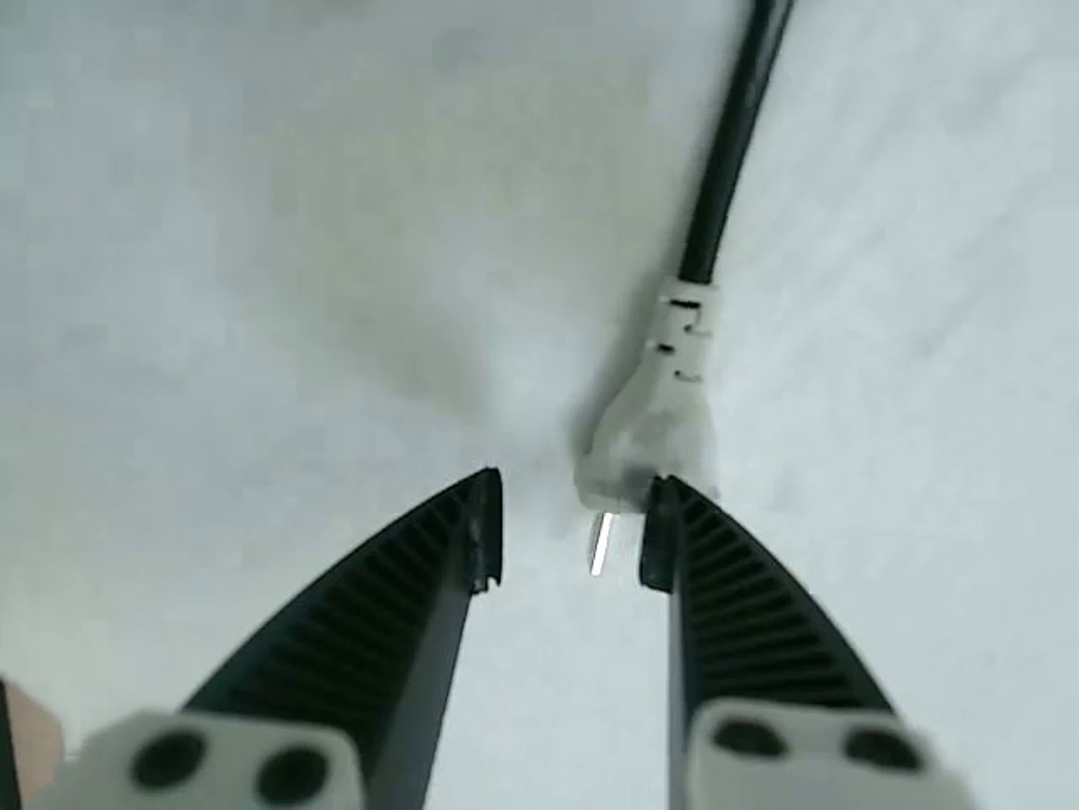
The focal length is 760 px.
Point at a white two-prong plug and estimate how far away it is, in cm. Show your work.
Position in the image: (658, 431)
Endpoints: (598, 427), (713, 425)
Apparent span = √((713 − 598)² + (427 − 425)²) = 115 px
True span ≈ 2.0 cm
Depth = focal length × true span ÷ apparent span = 760 × 2.0 ÷ 115 = 13.2 cm
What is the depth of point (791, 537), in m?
0.146
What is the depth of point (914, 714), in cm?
16.6
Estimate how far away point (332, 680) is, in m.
0.088
